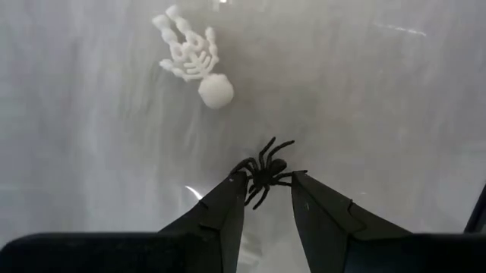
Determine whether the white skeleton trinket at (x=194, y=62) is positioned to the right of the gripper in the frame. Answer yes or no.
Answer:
No.
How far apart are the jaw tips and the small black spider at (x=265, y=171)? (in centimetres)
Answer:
Around 0.7 cm.
